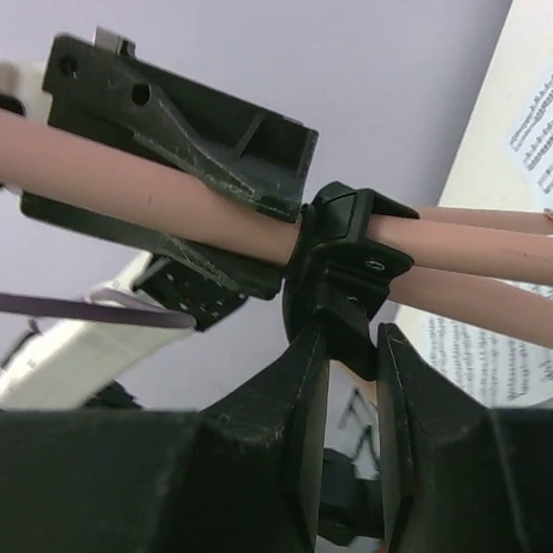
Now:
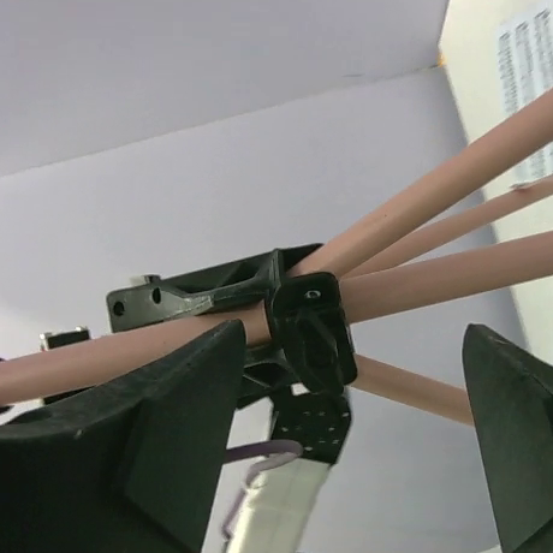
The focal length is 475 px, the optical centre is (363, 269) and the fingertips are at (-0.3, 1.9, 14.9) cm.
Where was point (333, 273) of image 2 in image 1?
[414, 261]
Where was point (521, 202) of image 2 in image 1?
[545, 229]
